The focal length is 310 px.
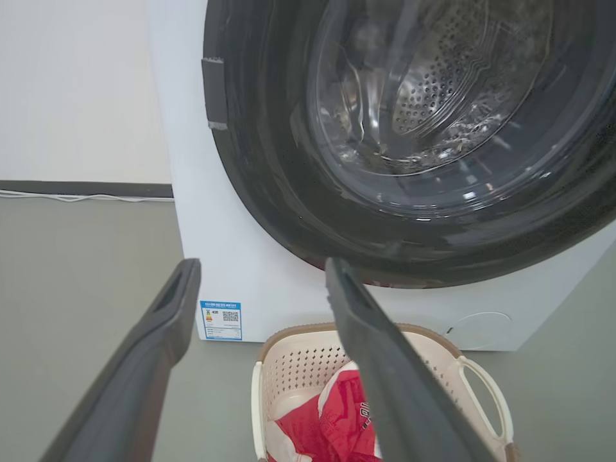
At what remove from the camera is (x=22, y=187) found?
94.5 centimetres

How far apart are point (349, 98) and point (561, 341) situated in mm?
713

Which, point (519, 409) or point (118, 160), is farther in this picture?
point (118, 160)

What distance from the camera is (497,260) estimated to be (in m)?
0.442

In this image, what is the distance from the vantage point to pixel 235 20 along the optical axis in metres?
0.258

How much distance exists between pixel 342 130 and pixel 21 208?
1.090m

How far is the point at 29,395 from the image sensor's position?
1.540 feet

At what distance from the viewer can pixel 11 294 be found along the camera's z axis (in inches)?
24.81

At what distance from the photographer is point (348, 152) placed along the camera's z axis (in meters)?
0.393

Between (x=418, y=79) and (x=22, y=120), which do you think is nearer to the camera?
(x=418, y=79)

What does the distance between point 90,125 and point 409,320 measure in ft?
3.277

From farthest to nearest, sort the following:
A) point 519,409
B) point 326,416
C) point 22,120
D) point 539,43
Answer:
1. point 22,120
2. point 519,409
3. point 326,416
4. point 539,43

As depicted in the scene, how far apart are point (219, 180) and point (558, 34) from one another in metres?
0.388

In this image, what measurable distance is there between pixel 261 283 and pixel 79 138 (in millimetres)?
835

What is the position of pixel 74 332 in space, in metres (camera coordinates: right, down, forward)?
(-0.484, 0.210, 0.581)

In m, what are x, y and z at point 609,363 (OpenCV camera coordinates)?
(0.613, 0.270, 0.671)

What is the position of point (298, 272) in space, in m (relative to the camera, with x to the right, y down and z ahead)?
(-0.016, 0.063, 0.475)

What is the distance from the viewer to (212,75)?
0.276m

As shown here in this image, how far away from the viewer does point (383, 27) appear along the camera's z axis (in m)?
0.328

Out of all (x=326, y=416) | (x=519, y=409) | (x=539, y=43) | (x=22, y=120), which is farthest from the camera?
(x=22, y=120)

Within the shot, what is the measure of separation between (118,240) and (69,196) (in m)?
0.350

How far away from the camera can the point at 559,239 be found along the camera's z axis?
16.71 inches

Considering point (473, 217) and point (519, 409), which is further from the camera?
point (519, 409)
